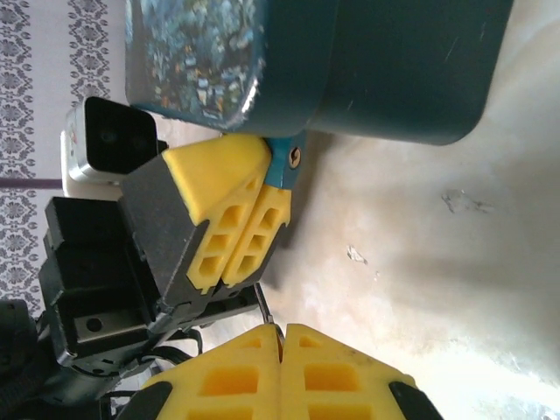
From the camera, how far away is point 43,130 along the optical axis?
651 millimetres

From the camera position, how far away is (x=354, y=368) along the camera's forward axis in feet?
0.225

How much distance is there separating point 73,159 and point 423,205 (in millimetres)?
163

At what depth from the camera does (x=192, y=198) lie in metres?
0.120

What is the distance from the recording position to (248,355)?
7.4 cm

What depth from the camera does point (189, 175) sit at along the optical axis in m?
0.124

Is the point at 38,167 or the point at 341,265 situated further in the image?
the point at 38,167

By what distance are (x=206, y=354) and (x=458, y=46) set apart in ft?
0.310

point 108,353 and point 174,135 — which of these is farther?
point 174,135

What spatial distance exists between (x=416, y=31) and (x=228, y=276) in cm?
11.2

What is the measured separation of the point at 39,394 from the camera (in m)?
0.189

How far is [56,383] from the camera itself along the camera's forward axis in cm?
18.5

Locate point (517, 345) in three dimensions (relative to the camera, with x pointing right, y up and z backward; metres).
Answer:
(0.065, -0.036, -0.093)

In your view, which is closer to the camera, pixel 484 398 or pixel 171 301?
pixel 484 398

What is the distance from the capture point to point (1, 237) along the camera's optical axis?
61.3cm

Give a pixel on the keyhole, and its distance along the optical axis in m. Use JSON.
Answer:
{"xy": [297, 157], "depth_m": 0.133}

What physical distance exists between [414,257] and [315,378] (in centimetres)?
6.6

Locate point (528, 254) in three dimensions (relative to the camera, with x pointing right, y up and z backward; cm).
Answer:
(6.6, -1.1, -9.0)
